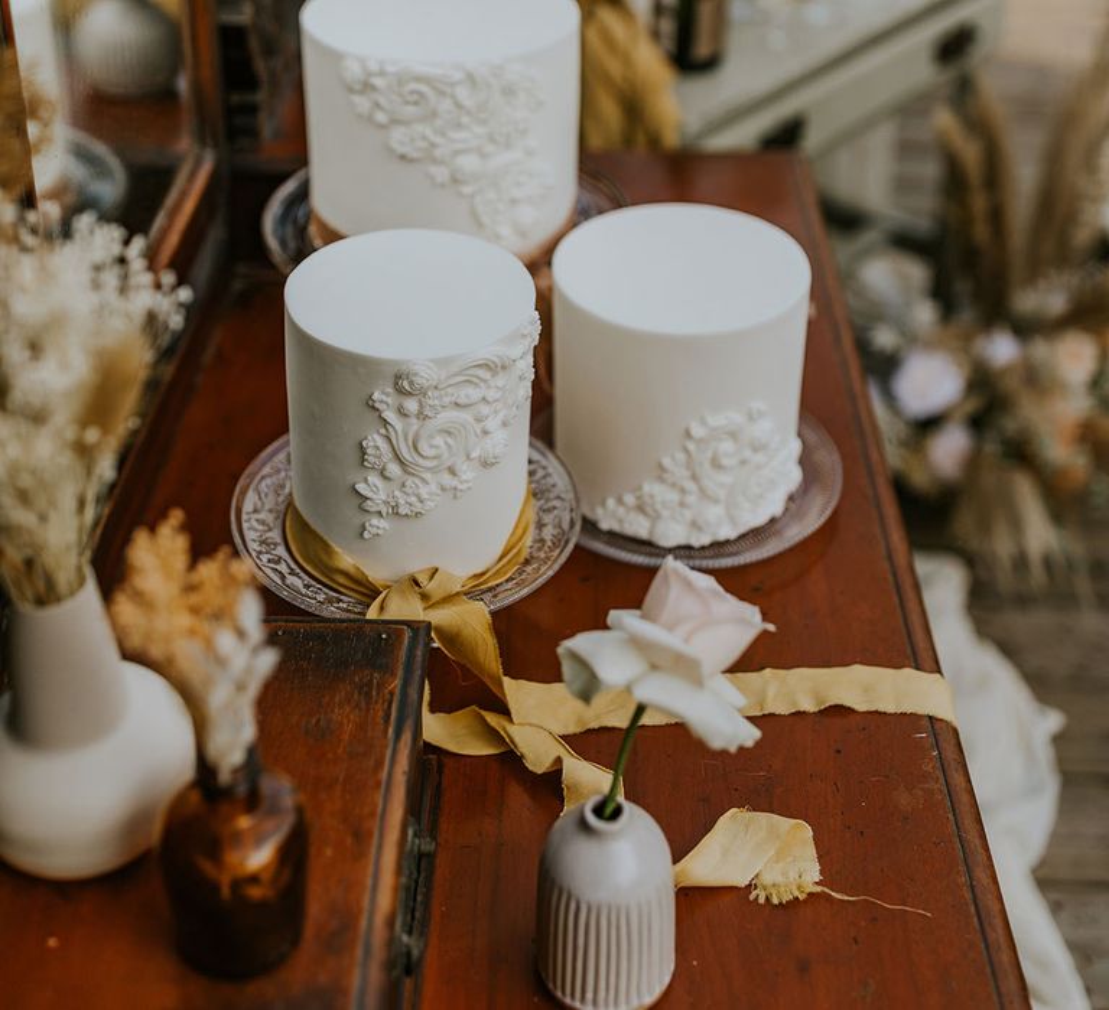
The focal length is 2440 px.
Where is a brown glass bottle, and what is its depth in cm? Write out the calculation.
Pixel: (237, 870)
Opposite edges: (234, 977), (251, 749)
Apparent span = √((251 − 234)² + (977 − 749)²) = 229 px
Actual span ≈ 9.5 cm
Depth = focal length × actual span / apparent span = 2440 × 9.5 / 229 = 101.2 cm
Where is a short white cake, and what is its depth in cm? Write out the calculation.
Pixel: (412, 397)
Opposite edges: (406, 230), (415, 570)
Apparent span = √((415 − 406)² + (570 − 230)²) = 340 px
Actual span ≈ 17.5 cm
Depth = focal length × actual span / apparent span = 2440 × 17.5 / 340 = 125.6 cm
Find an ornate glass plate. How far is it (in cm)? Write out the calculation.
Pixel: (299, 212)
Opposite edges: (262, 227), (623, 195)
Apparent span = √((623 − 262)² + (227 − 195)²) = 362 px
Actual span ≈ 23.5 cm
Depth = focal length × actual span / apparent span = 2440 × 23.5 / 362 = 158.4 cm
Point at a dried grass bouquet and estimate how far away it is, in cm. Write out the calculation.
Pixel: (198, 634)
Opposite edges: (155, 530), (244, 758)
Apparent span = √((244 − 155)² + (758 − 530)²) = 245 px
Actual span ≈ 10.1 cm
Depth = focal length × actual span / apparent span = 2440 × 10.1 / 245 = 100.6 cm
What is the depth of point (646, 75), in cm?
210.2
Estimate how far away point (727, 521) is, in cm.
137.9
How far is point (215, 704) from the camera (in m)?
0.96
